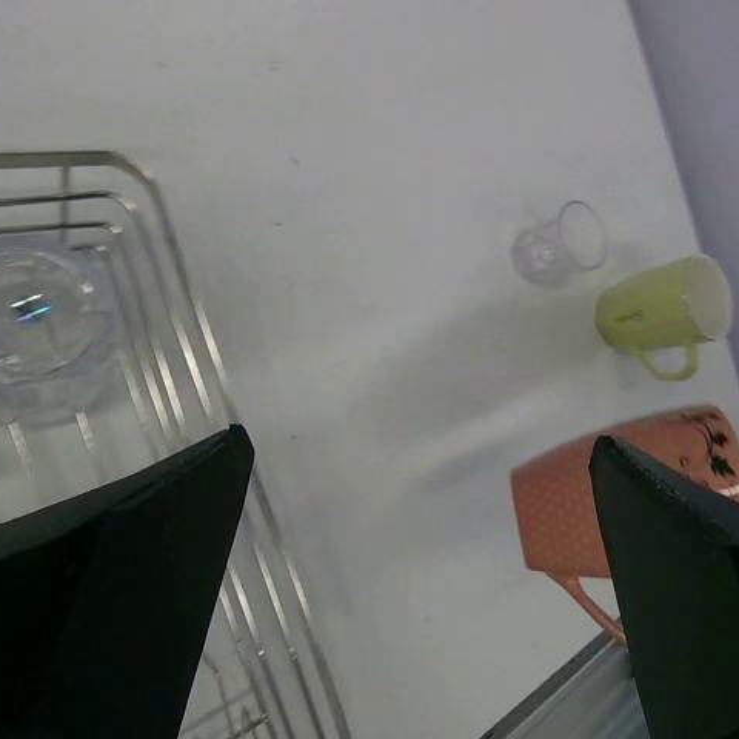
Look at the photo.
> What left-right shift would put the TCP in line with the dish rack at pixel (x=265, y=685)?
left: 11.0 centimeters
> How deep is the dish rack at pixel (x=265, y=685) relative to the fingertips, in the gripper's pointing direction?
0.9 centimeters
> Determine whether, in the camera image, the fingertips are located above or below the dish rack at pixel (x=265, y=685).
above
